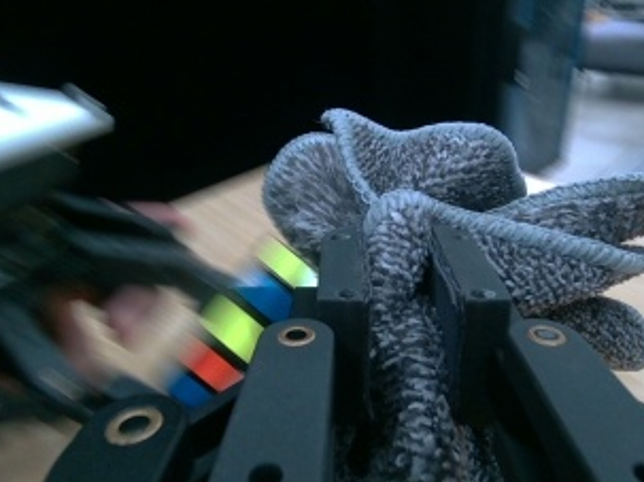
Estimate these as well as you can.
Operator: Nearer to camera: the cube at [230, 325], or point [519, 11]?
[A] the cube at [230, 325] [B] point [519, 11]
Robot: A
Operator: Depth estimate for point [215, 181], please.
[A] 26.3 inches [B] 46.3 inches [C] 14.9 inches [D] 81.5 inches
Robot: B
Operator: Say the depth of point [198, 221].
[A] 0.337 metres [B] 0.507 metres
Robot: B
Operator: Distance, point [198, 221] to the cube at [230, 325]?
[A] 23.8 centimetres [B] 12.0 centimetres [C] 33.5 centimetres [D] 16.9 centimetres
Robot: C
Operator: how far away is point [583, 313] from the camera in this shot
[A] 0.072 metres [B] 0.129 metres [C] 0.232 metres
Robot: B
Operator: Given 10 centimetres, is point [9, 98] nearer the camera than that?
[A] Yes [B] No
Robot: B
